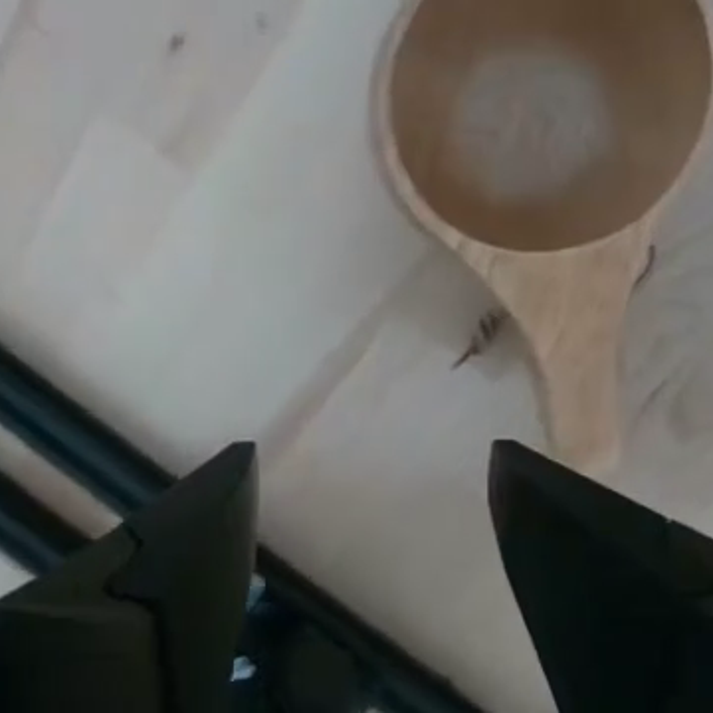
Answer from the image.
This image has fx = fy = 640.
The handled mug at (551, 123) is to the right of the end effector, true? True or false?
True

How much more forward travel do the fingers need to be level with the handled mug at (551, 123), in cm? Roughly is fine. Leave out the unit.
13

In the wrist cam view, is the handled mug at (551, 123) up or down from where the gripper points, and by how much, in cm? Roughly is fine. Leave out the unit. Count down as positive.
-6

